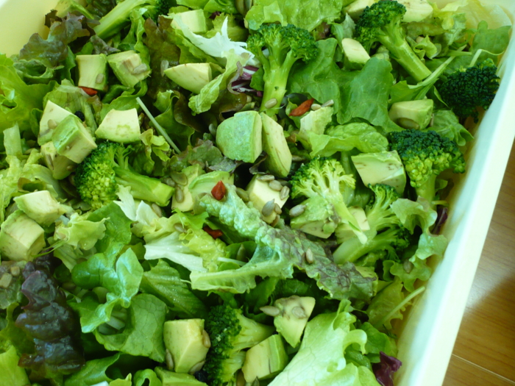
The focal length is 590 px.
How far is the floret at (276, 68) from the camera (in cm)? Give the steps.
Opposite edges: (272, 23), (272, 116)
Real size: about 6.4 cm
Size in pixels = 116 - 23 = 93 px
Distance = focal length * real size / size in pixels = 590 * 6.4 / 93 = 40.6 cm
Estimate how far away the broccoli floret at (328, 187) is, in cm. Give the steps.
Opposite edges: (292, 188), (367, 238)
Real size: about 5.6 cm
Size in pixels = sqrt((367 - 292)^2 + (238 - 188)^2) = 90 px
Distance = focal length * real size / size in pixels = 590 * 5.6 / 90 = 36.7 cm
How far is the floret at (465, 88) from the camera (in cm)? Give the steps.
Opposite edges: (452, 109), (495, 66)
Real size: about 4.1 cm
Size in pixels = sqrt((495 - 452)^2 + (109 - 66)^2) = 61 px
Distance = focal length * real size / size in pixels = 590 * 4.1 / 61 = 39.7 cm
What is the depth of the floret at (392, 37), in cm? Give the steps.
Opposite edges: (384, 0), (417, 81)
Real size: about 6.2 cm
Size in pixels = sqrt((417 - 384)^2 + (81 - 0)^2) = 87 px
Distance = focal length * real size / size in pixels = 590 * 6.2 / 87 = 42.0 cm
